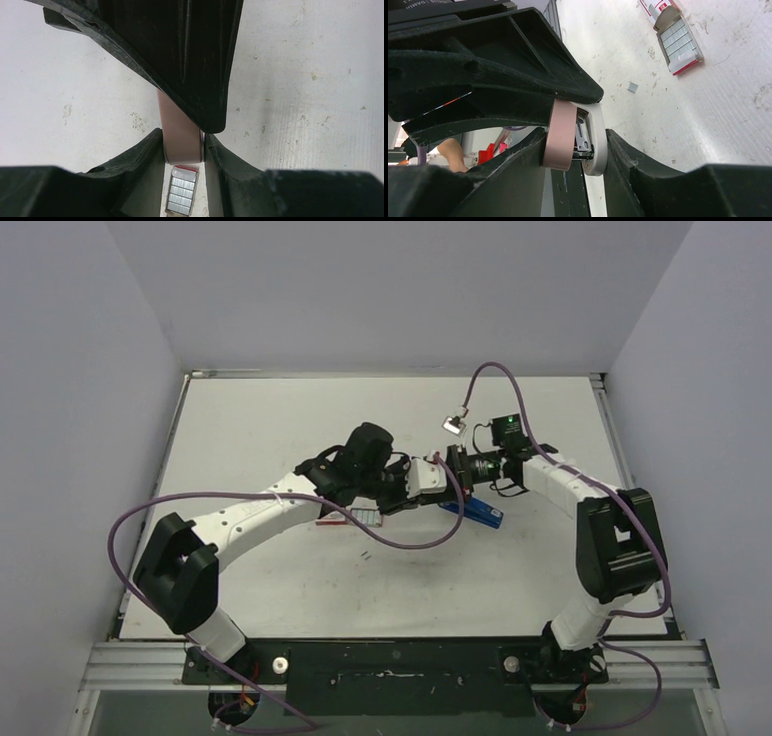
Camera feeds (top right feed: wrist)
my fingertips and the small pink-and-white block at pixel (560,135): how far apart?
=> Approximately 3.7 cm.
